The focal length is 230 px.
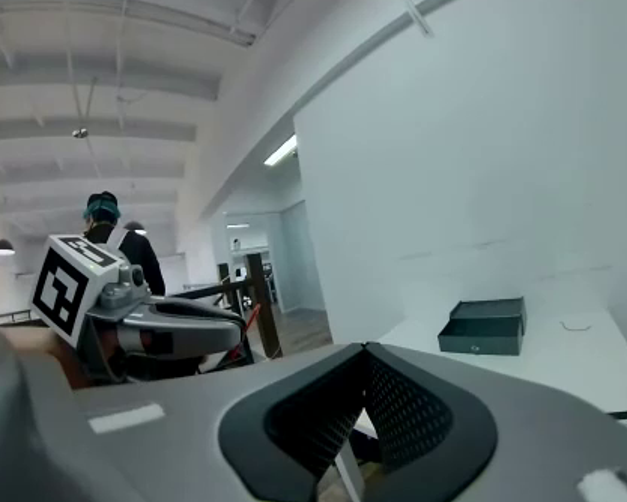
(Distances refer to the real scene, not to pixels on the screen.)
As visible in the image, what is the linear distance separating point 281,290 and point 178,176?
3260mm

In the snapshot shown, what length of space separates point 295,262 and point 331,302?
3293mm

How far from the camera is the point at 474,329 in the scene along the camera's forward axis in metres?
0.592

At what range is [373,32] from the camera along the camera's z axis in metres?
0.782

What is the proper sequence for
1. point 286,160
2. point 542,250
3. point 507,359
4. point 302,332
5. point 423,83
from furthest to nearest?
1. point 286,160
2. point 302,332
3. point 423,83
4. point 542,250
5. point 507,359

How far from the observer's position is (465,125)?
62.1 centimetres

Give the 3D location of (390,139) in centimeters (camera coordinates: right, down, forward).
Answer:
(31.9, -49.3, 88.3)

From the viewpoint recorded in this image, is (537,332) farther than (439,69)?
No

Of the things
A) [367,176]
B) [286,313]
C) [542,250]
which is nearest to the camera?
[542,250]

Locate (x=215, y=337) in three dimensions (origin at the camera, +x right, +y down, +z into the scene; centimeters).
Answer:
(-8.7, 7.5, 19.6)

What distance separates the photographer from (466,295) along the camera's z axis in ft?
2.331

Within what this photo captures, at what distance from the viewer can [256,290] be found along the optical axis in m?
2.312

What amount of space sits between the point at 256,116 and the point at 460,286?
1939mm

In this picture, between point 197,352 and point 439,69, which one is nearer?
point 197,352

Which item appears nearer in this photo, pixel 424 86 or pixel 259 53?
pixel 424 86

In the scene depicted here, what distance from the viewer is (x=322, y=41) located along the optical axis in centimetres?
106.0

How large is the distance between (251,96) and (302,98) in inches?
33.77

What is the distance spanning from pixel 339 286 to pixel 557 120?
1.220 meters

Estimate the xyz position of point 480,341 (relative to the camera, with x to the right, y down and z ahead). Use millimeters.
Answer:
(437, 259, 488)

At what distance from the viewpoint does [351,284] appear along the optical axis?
1.189 meters

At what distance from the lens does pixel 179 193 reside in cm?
551.2

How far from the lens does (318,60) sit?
110.4 cm

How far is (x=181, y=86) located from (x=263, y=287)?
270.4cm
